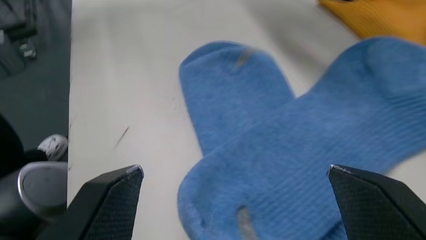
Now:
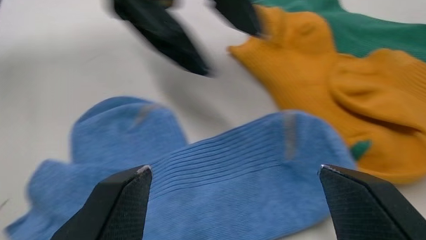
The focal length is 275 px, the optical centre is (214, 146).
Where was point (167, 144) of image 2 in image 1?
[271, 86]
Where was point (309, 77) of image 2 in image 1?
[407, 28]
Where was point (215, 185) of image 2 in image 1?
[323, 122]
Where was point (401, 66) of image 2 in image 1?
out of view
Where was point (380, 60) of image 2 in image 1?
out of view
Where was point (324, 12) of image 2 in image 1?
out of view
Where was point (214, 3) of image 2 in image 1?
out of view
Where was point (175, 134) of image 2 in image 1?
[278, 77]
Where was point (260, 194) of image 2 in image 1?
[367, 132]
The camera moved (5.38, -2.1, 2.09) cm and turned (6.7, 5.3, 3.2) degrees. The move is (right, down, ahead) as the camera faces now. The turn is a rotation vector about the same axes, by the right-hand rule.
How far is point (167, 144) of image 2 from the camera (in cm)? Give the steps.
Match in image 1: (271, 86)
Lens distortion: small
With the camera's turn undone = (271, 86) rotated by (-6.7, -5.3, -3.2) degrees = (242, 117)
Parallax in x = 242 - 167 = 75 px
Pixels from centre = 242 - 214 = 28 px
Depth = (focal length × move right - pixels from centre × move ahead) / parallax = (275 × 5.38 - 28 × 2.09) / 75 = (1479.5 - 58.52) / 75 = 1420.98 / 75 = 18.9 cm
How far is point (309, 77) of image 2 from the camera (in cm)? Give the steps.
Match in image 1: (407, 28)
Lens distortion: too large to triangulate
Estimated depth ≈ 22.3 cm
